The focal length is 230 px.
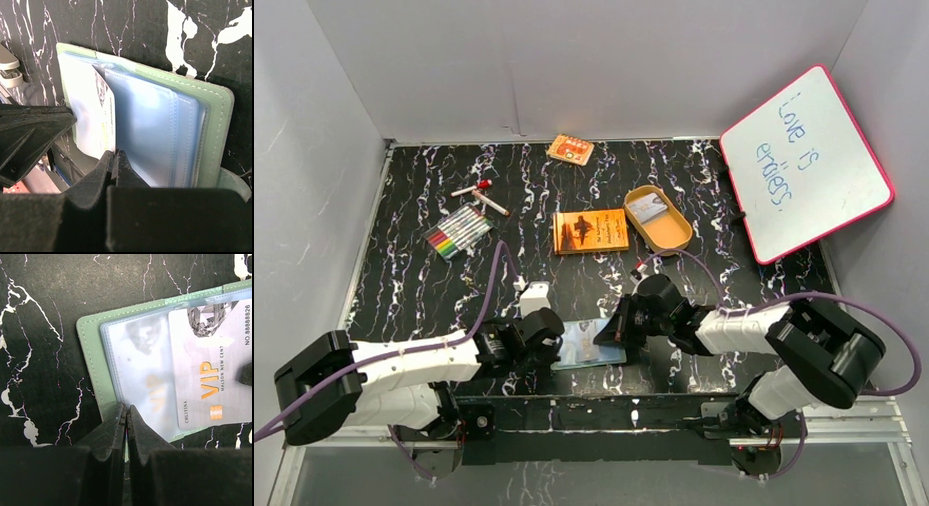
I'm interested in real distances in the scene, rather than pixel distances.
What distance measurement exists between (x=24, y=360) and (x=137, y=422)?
0.252 ft

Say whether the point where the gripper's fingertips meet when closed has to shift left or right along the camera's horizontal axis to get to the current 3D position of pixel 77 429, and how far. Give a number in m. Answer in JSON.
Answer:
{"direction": "left", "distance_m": 0.032}

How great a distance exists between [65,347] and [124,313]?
4.1 cm

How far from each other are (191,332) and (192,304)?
19 millimetres

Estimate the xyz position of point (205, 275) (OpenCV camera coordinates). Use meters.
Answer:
(0.054, -0.071, 0.153)

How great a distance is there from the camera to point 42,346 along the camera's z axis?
13.5 cm

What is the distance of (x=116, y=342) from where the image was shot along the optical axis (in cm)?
14.0

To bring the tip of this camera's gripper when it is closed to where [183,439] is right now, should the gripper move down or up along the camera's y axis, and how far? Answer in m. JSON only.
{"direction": "down", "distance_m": 0.028}

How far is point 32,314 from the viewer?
0.129m

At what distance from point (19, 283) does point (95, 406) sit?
8.5 centimetres

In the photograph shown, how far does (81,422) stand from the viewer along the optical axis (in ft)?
0.501

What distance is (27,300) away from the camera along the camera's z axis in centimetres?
12.7

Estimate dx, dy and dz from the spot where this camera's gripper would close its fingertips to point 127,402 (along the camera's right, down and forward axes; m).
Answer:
(0.001, -0.004, 0.002)

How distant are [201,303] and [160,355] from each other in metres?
0.044

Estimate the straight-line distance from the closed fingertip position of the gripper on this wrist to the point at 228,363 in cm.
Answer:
7.6

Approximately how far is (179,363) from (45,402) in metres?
0.090

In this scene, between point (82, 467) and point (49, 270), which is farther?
point (49, 270)

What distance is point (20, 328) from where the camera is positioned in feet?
0.424

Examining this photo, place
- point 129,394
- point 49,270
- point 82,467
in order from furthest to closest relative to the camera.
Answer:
point 129,394, point 49,270, point 82,467

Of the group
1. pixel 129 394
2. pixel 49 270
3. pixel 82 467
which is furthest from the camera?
pixel 129 394

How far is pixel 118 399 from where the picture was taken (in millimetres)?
150

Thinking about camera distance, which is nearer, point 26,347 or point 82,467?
point 82,467

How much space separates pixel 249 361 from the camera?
152 millimetres

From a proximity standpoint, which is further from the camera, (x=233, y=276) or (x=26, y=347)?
(x=233, y=276)

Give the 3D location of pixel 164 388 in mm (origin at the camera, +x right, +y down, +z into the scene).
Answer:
(26, 6, 154)

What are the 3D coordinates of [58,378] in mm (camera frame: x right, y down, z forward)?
(-42, -1, 142)

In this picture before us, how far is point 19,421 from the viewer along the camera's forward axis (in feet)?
0.463
